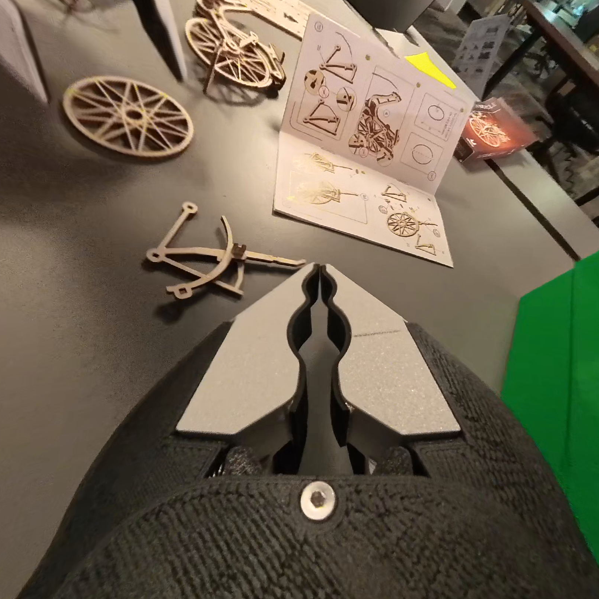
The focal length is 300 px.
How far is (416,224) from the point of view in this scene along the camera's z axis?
0.842 ft

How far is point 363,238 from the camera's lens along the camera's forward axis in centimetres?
22.3

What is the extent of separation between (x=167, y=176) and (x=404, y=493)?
194 mm

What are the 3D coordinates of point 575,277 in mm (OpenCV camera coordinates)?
(217, -17, 217)

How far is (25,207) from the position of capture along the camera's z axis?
0.480ft

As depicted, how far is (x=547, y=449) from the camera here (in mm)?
145

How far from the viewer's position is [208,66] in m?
0.22

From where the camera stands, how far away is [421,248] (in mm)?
245

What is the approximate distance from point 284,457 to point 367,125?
260 mm

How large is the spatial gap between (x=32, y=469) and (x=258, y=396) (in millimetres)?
95

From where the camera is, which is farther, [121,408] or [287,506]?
[121,408]

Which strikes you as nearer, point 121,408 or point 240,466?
point 240,466

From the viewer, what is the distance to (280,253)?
7.45 inches

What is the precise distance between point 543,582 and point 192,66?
1.038 feet

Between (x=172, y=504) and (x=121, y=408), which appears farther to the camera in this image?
(x=121, y=408)

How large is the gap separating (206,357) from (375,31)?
562 millimetres

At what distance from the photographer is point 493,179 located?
368 mm

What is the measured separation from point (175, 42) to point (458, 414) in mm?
213

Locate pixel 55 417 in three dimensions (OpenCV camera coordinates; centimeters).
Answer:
(-8.9, 4.3, 11.9)

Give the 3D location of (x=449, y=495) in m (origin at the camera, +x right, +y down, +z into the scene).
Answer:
(0.026, 0.033, 0.050)

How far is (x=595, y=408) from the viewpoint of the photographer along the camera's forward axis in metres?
0.14
